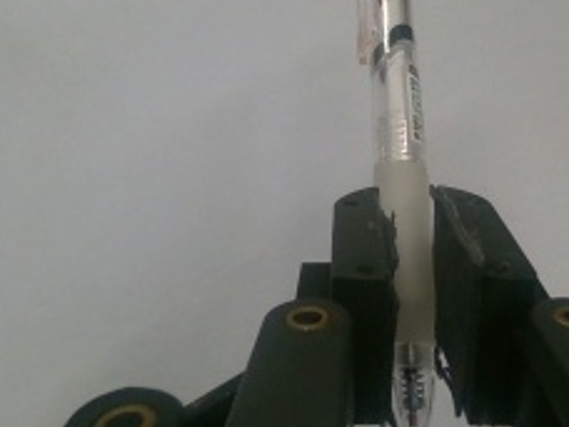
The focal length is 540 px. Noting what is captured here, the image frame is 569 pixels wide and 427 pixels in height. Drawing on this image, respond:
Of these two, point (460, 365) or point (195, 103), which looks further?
point (195, 103)

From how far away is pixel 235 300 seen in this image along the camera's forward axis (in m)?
0.179

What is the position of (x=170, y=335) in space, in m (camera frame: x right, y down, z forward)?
(-0.035, 0.038, 0.173)

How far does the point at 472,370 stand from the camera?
0.078m

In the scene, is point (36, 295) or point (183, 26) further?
point (183, 26)

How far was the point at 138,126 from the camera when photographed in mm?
236

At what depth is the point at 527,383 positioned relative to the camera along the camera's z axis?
7.4cm

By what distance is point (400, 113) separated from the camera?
0.113 m

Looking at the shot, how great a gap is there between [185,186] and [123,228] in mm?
28

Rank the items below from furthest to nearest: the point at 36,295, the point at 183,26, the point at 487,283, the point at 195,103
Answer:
the point at 183,26 > the point at 195,103 > the point at 36,295 > the point at 487,283

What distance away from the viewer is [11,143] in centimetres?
23.5

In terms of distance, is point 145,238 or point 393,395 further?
point 145,238

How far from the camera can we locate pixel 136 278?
0.189 m

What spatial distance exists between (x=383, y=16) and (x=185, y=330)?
0.360ft

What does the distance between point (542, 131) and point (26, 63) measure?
0.772 feet

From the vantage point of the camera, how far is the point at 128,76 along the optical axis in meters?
0.258

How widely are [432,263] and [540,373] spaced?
3.1 centimetres

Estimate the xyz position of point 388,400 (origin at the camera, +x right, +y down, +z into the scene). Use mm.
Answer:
(16, 29, 81)

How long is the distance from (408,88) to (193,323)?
0.102m

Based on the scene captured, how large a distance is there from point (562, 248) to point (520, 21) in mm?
144

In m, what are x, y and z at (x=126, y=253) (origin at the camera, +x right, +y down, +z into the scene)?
(-0.054, 0.014, 0.195)

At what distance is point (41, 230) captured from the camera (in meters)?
0.205

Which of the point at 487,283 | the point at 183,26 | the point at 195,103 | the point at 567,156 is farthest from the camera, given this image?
the point at 183,26
